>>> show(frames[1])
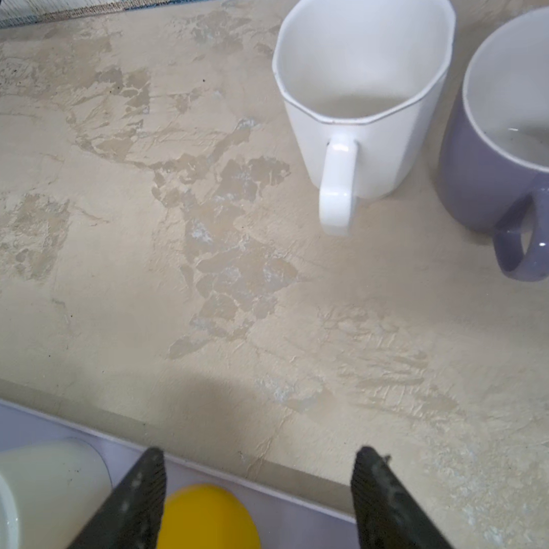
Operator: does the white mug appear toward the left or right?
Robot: Right
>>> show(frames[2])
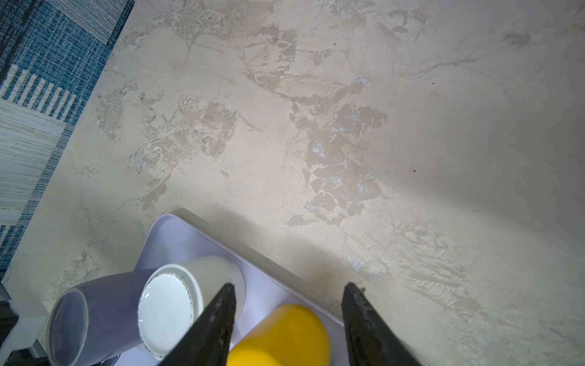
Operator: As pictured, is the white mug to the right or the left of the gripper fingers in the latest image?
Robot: Left
